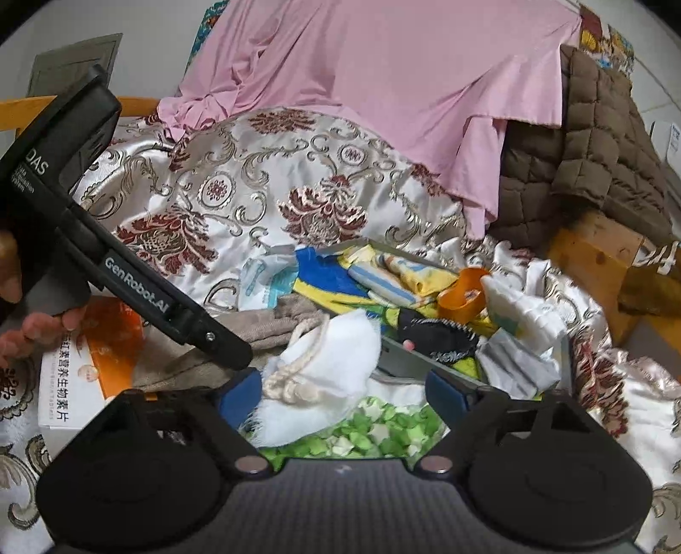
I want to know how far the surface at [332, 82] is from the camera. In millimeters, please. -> 838 millimeters
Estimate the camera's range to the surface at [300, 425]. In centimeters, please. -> 15.1 centimeters
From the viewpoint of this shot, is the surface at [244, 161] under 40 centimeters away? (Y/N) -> N
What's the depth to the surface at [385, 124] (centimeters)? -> 89.1 centimeters
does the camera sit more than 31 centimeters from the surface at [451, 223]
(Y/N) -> Y
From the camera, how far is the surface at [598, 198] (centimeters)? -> 45.2 centimeters
